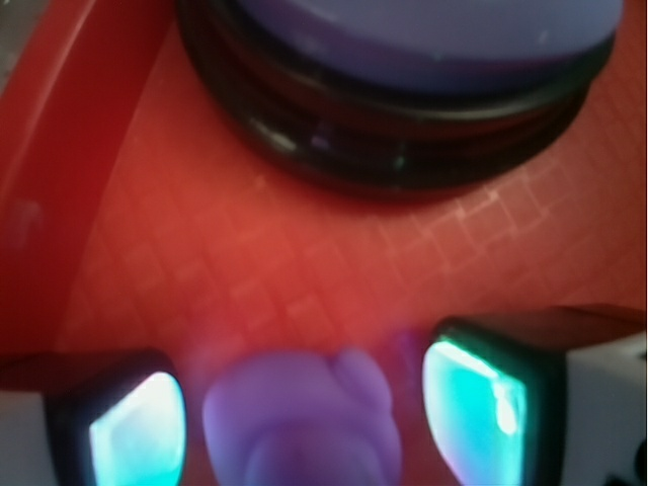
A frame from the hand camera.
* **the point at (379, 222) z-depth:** 82 mm.
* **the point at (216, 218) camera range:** 82 mm.
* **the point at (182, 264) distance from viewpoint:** 81 mm.
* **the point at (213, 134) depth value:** 84 mm.
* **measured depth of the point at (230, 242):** 82 mm.
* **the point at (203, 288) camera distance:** 81 mm.
